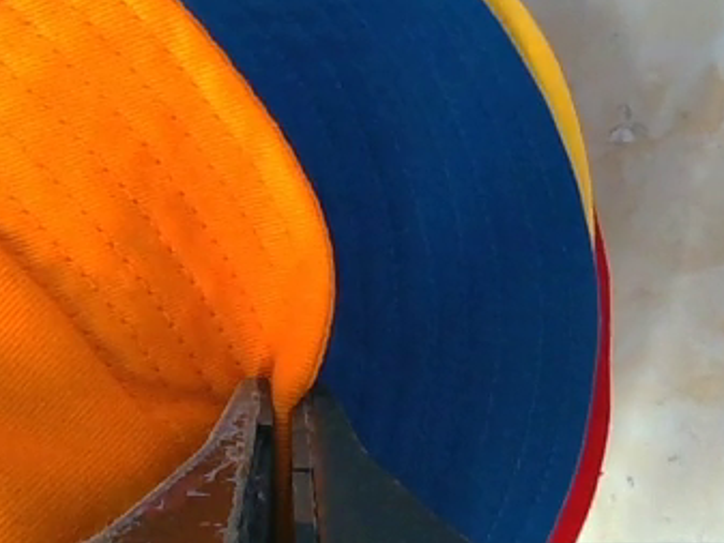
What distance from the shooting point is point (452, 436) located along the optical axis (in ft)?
0.534

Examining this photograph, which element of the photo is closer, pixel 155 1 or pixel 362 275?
pixel 155 1

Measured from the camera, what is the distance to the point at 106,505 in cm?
12.2

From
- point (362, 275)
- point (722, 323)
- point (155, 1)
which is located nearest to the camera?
point (155, 1)

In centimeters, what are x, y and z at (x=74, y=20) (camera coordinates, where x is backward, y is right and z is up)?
(-13.4, -4.7, 4.1)

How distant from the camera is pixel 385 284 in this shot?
0.527 ft

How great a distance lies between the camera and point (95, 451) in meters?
0.125

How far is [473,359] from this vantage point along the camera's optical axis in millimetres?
166

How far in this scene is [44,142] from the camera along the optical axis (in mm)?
134

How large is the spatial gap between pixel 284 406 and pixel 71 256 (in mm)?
42

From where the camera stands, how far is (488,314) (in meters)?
0.168

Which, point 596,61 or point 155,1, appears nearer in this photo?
point 155,1

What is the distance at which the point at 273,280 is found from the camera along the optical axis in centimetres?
13.5

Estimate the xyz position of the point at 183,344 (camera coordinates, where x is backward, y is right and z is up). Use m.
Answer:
(-0.136, -0.029, -0.012)

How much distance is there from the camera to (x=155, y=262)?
13.5cm

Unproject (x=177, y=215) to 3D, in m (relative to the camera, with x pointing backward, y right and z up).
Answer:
(-0.136, -0.030, 0.009)

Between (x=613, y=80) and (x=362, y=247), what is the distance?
0.145 metres

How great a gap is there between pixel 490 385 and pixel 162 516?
0.095 metres

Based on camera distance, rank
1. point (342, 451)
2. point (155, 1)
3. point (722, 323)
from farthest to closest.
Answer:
point (722, 323)
point (155, 1)
point (342, 451)

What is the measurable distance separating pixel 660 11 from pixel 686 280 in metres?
0.081

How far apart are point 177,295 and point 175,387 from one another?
0.049 ft

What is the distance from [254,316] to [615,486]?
188 mm

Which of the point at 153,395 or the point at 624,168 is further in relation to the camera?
the point at 624,168
